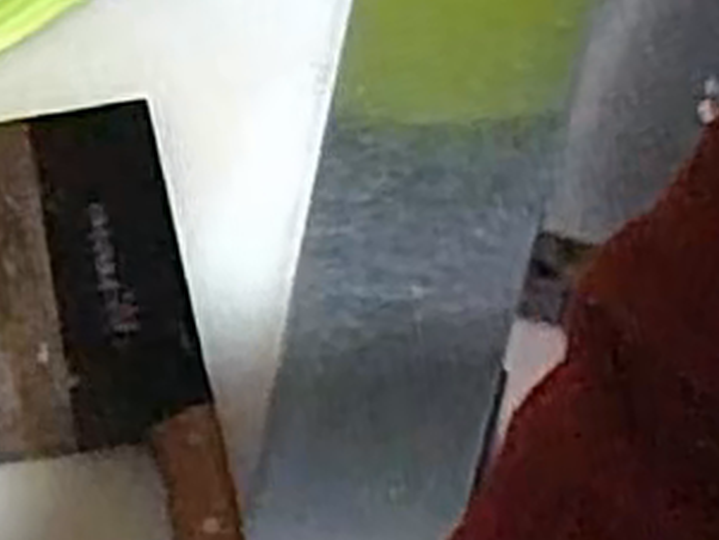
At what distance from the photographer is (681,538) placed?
377mm

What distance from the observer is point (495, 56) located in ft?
2.60

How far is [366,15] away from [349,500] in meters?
0.25

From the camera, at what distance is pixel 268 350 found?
27.42 inches

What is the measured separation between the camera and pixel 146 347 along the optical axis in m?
0.63

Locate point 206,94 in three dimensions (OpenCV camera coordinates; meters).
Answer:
(-0.075, -0.086, 0.734)

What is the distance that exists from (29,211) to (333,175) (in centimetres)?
14.7

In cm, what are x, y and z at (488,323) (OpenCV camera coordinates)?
(5.7, 2.5, 69.6)

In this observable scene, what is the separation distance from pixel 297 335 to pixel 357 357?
2.9 cm

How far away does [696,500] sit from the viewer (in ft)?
1.23

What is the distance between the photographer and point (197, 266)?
70.6 centimetres

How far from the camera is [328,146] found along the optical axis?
2.376 feet

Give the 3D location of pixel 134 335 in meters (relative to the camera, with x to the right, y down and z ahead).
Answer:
(-0.095, 0.028, 0.630)

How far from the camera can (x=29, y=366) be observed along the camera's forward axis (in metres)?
0.61

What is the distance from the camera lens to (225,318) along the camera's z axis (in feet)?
2.29

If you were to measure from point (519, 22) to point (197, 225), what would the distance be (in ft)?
0.70

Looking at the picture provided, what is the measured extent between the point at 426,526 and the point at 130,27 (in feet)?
0.94

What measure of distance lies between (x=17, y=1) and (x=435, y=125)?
0.709ft
